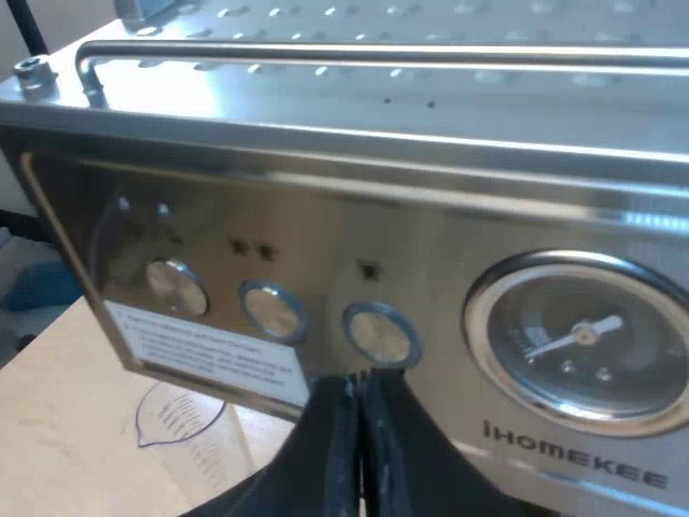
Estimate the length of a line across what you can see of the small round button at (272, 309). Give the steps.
Real span ≈ 1.9 cm
Endpoints: (239, 290), (304, 327)
Apparent span = √((304 - 239)² + (327 - 290)²) = 75 px
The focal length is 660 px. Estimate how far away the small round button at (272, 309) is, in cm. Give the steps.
Distance = focal length · real span / apparent span = 660 · 1.9 / 75 = 16.7 cm
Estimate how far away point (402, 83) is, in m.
0.133
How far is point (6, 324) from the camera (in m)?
1.823
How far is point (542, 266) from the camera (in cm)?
11.7
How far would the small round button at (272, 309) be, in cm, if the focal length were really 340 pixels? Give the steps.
Distance = focal length · real span / apparent span = 340 · 1.9 / 75 = 8.6 cm
